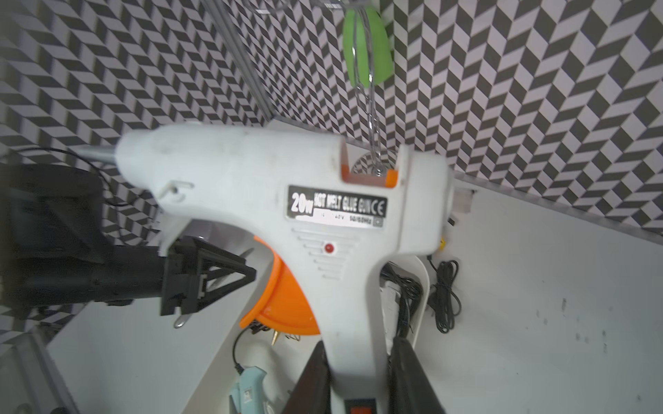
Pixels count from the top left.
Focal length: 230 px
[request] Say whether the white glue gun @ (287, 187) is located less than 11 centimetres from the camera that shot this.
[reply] yes
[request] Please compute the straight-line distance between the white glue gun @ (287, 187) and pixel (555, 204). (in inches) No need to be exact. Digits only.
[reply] 22
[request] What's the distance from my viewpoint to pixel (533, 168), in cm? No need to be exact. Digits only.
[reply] 41
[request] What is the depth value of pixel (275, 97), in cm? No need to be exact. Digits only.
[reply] 66
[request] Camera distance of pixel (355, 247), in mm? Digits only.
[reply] 63
